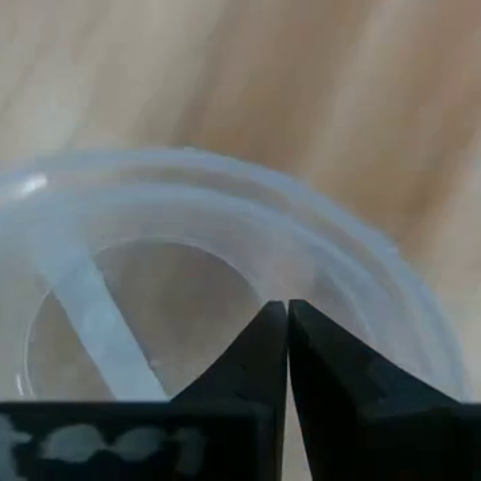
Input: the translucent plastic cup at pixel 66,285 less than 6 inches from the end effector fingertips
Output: yes
